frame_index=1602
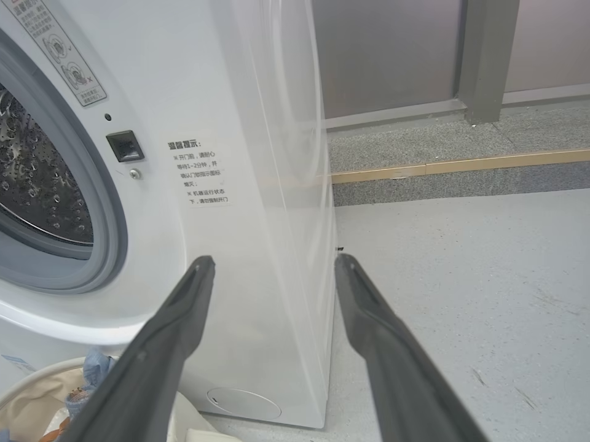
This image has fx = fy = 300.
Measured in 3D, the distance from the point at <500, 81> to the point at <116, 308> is 44 inches.
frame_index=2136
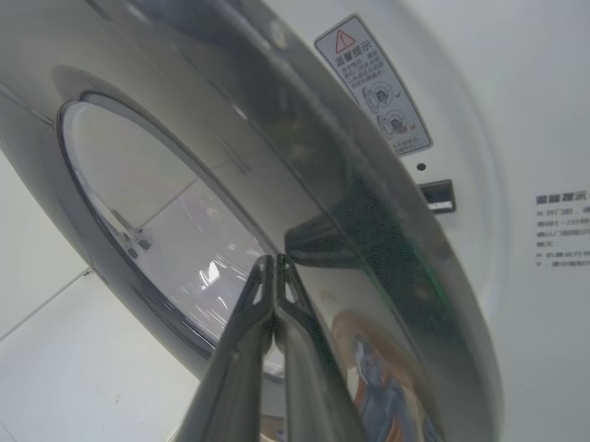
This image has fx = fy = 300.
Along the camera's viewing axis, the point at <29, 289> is 65 inches out.
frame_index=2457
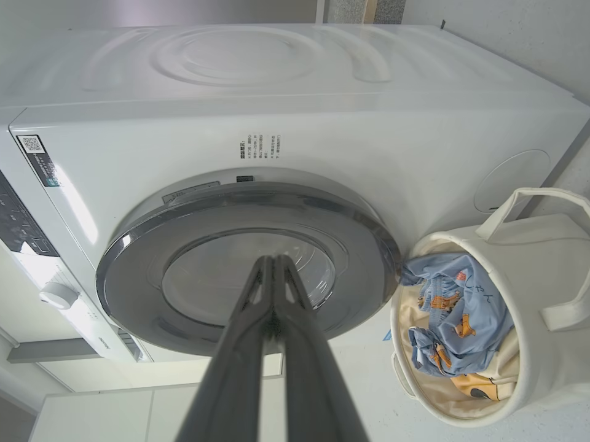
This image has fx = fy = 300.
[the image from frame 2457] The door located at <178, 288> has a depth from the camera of 20 inches.
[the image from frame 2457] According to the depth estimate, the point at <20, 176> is 13 inches from the camera.
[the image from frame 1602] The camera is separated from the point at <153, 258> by 12 inches.
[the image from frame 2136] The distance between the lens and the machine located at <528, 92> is 5 inches.
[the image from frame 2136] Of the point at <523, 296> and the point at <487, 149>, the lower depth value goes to the point at <487, 149>.
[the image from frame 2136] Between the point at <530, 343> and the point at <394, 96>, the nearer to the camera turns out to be the point at <394, 96>.
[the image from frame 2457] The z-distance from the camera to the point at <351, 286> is 21 inches.
